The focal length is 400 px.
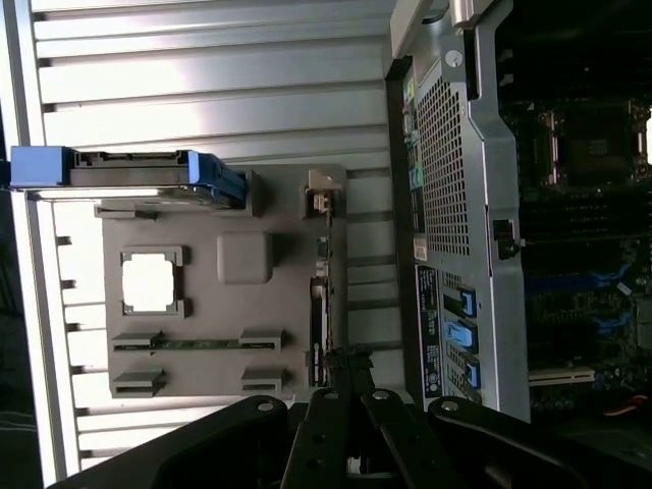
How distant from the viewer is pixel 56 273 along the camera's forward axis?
1.193ft

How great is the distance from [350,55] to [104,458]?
0.44 metres

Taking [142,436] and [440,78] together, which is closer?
[440,78]

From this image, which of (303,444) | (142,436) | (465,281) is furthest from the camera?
(142,436)

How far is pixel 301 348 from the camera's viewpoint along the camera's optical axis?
1.194ft

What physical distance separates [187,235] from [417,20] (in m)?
0.25

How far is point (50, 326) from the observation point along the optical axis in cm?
36.6

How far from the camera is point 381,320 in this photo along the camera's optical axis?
1.212 ft

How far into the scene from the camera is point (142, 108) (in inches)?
14.15

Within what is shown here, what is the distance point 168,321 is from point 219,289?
0.176 feet

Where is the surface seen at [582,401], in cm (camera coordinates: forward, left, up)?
(34.9, -22.7, -13.4)

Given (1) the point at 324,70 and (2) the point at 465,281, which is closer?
(2) the point at 465,281

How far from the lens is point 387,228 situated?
365 millimetres

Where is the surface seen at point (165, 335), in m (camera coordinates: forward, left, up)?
(0.360, 0.143, -0.078)

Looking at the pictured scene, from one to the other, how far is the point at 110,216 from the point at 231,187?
0.382 ft

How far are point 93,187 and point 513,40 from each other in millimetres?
338

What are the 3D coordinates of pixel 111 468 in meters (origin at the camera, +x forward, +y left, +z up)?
(0.076, 0.041, -0.042)

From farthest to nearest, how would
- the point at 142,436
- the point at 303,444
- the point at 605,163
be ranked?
1. the point at 142,436
2. the point at 605,163
3. the point at 303,444

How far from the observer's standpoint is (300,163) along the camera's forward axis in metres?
0.36

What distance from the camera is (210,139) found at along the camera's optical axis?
0.36 m

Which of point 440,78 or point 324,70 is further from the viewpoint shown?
point 324,70

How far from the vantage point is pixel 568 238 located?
32.0cm

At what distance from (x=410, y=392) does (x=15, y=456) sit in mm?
1445
